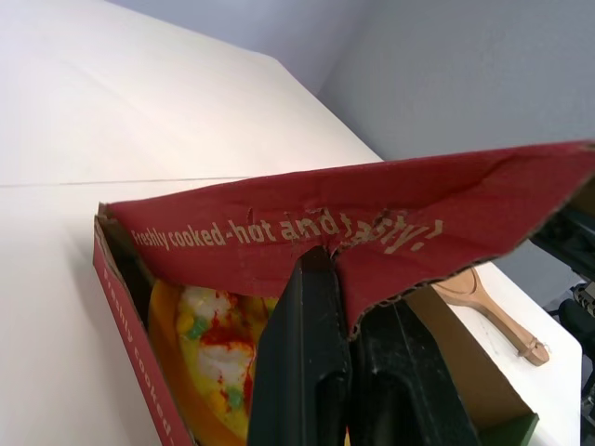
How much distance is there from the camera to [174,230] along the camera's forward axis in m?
0.154

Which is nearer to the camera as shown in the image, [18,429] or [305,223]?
[305,223]

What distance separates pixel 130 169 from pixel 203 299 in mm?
148

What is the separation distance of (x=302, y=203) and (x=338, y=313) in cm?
3.7

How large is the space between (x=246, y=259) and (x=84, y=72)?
344 mm

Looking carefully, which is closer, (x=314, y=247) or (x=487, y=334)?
(x=314, y=247)

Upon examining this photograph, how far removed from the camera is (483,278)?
54.3 cm

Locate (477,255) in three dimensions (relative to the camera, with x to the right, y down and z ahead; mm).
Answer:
(30, 5, 62)

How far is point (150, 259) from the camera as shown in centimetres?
19.6

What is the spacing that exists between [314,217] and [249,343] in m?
0.126

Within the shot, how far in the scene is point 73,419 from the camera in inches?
5.97

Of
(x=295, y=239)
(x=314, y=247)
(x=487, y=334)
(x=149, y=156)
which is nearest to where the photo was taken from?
(x=314, y=247)

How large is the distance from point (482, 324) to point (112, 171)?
0.424 metres

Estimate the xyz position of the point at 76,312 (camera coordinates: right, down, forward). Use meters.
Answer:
(-0.113, 0.045, 0.185)

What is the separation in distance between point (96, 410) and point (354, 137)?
2.195 ft

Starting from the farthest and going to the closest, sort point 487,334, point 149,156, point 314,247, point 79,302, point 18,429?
point 487,334 → point 149,156 → point 79,302 → point 18,429 → point 314,247

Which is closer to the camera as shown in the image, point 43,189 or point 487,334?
point 43,189

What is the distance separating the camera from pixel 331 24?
85.0 centimetres

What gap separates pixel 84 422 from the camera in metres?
0.153

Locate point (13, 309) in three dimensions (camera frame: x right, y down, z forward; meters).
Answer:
(-0.134, 0.040, 0.170)

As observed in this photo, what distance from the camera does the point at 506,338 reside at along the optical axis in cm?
43.8

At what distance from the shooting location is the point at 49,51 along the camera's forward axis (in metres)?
0.352

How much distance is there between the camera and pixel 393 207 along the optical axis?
74 millimetres
